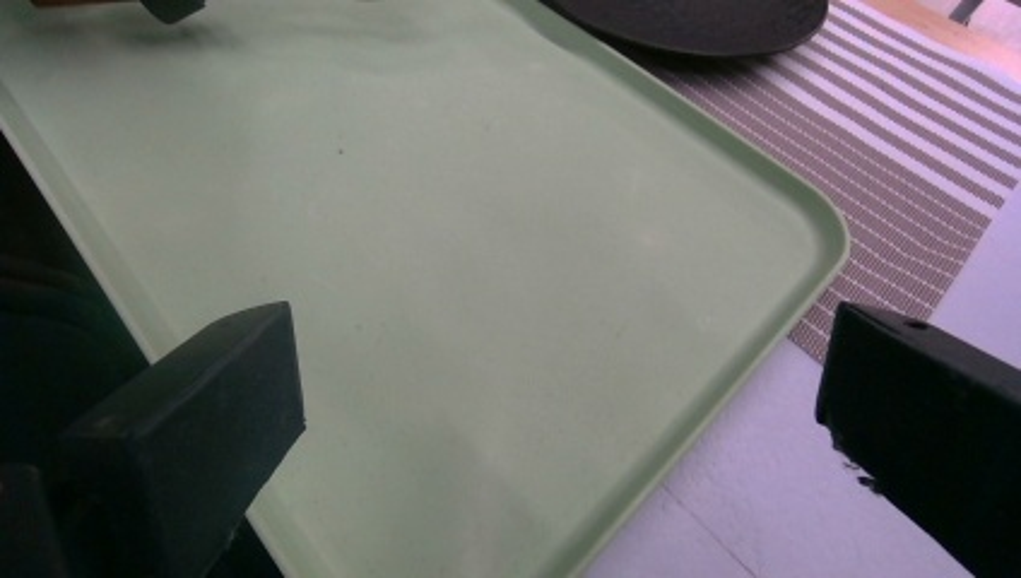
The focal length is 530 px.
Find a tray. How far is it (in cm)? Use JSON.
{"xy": [410, 164], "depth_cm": 24.9}
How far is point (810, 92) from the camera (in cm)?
31.7
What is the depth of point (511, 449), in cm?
18.2
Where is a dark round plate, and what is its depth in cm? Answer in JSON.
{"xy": [685, 27], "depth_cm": 32.0}
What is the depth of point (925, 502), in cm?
7.3
